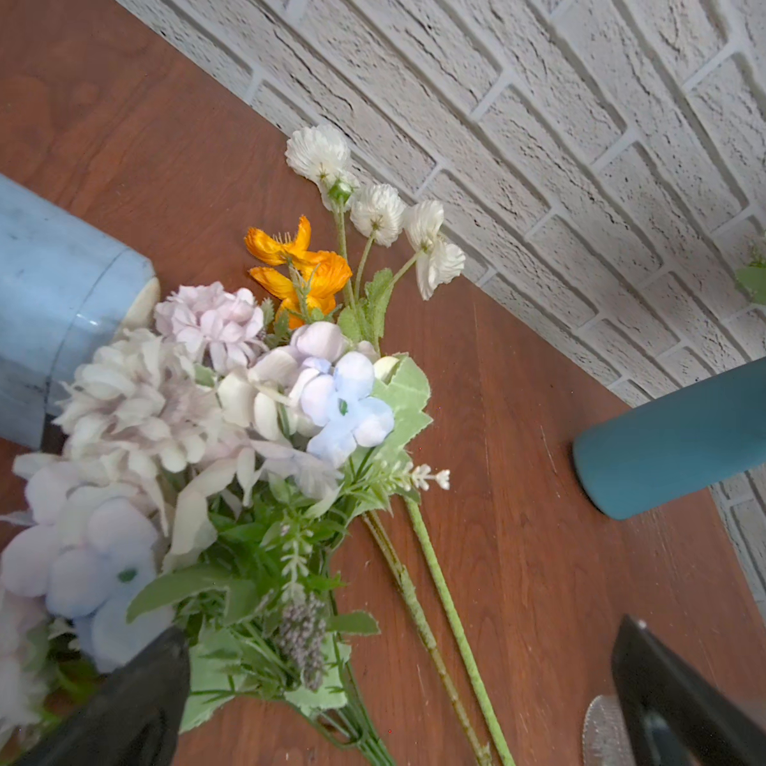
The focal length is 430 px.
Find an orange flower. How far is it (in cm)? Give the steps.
Pixel: (271, 251)
Opposite edges: (268, 264), (310, 229)
Size in the image = sqrt((310 - 268)**2 + (264 - 229)**2) = 55 px
Real size ~ 3.8 cm
Distance from the camera = focal length * real size / size in the image = 430 * 3.8 / 55 = 29.7 cm
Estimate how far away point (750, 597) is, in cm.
65.4
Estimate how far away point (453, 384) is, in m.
0.404
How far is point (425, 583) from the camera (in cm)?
27.9
